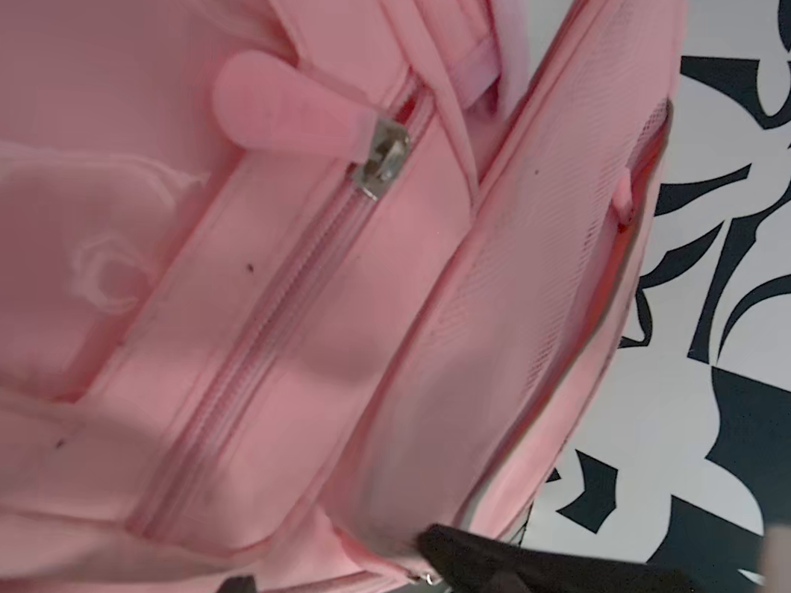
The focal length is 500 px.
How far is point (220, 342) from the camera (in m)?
0.086
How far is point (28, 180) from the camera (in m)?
0.063
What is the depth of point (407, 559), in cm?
15.9
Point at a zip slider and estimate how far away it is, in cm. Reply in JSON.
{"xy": [276, 110], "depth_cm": 7.4}
